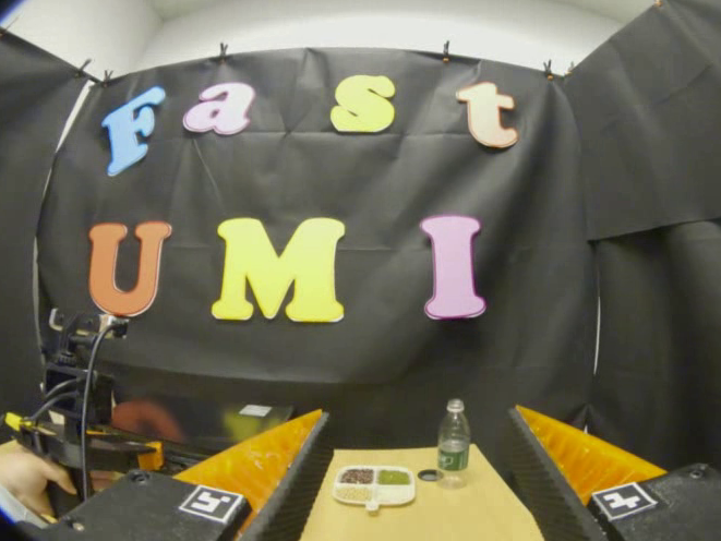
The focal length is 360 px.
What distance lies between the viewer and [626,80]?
2.093 ft

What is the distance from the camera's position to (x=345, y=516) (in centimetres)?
47.7

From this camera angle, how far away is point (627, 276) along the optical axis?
71.6cm

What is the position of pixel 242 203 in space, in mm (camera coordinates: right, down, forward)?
(-340, -215, 942)

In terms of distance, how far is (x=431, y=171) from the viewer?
95.9cm

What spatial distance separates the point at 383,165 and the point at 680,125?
831 millimetres

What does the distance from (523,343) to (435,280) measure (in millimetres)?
317

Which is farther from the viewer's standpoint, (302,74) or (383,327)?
(302,74)

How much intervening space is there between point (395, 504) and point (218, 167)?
1064mm

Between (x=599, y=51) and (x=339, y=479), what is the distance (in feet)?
5.115

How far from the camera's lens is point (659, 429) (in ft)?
1.648

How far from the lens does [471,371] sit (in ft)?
2.816

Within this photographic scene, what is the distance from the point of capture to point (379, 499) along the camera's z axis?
51.9 centimetres

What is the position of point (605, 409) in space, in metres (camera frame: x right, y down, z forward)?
(0.666, 0.444, 0.719)

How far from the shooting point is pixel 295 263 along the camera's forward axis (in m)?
0.919

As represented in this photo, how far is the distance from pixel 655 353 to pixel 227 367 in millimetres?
1074

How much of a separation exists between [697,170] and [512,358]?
0.740 metres

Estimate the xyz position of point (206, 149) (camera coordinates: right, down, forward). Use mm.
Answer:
(-493, -422, 959)

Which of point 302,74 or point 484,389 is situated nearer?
point 484,389

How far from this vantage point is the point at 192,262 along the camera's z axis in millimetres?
899
